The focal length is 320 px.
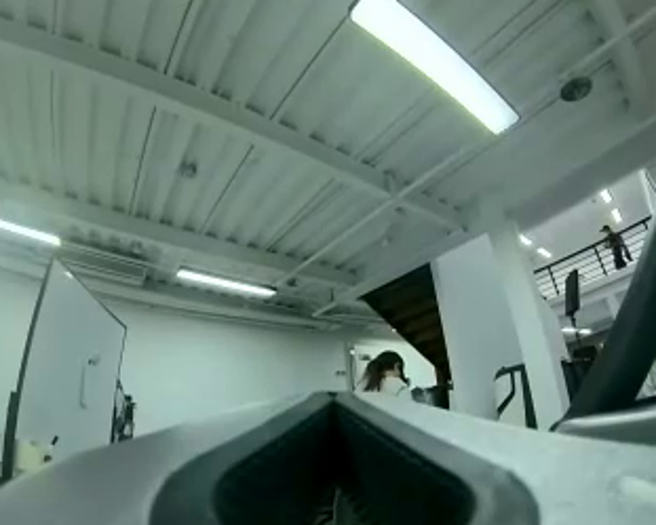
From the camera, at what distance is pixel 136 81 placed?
140.1cm

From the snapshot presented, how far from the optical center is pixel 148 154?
208.5 cm

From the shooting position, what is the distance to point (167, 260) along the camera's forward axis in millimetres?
3507

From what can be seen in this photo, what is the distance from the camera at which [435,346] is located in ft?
14.792

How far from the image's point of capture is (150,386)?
11.462ft

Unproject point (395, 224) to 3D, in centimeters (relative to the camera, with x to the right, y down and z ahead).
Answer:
(67.5, -37.5, 311.8)

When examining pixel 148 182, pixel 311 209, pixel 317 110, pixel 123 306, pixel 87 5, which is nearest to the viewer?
pixel 87 5

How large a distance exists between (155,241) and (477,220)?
9.981 ft

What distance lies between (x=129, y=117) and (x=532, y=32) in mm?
2541

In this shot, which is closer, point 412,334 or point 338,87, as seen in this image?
point 338,87

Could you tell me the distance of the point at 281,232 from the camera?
10.462 ft

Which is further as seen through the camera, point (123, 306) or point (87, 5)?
point (123, 306)

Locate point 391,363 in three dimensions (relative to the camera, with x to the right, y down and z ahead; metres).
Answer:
(0.368, 0.598, 1.825)

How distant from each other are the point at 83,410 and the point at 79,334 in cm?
40.3

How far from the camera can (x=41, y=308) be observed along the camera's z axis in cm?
97.3

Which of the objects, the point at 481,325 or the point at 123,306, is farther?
the point at 123,306

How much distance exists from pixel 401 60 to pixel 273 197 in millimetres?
1526

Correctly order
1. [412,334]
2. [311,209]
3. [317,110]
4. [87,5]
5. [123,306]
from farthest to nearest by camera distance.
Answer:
[412,334]
[123,306]
[311,209]
[317,110]
[87,5]

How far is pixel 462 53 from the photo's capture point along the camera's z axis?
4.919 ft

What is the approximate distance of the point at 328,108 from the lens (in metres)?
1.854

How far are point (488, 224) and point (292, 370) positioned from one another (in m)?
3.425

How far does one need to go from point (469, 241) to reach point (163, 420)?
4.008 meters

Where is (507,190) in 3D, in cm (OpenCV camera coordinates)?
(158.1, -61.1, 253.8)
